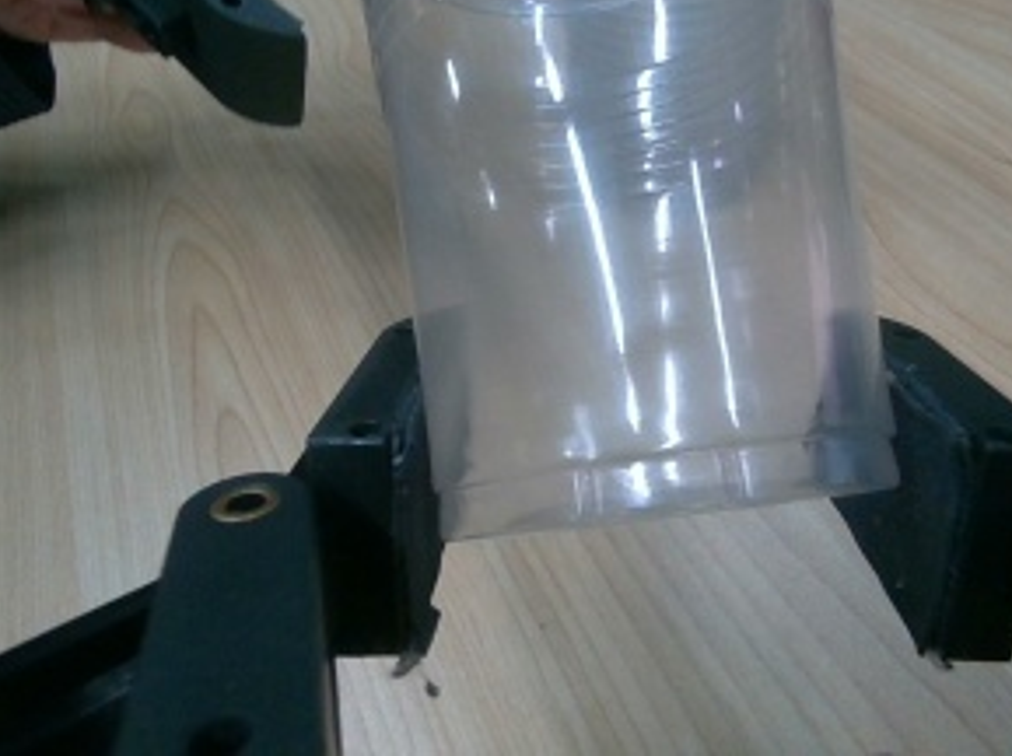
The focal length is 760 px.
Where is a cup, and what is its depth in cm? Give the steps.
Location: (625, 215)
Endpoints: (403, 233), (847, 169)
Apparent size = √((847 − 403)² + (233 − 169)²) = 449 px
Actual size ≈ 4.8 cm
Depth = focal length × actual size / apparent size = 760 × 4.8 / 449 = 8.1 cm
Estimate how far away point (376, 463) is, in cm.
7.2
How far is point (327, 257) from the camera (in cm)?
27.3
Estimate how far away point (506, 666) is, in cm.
17.8
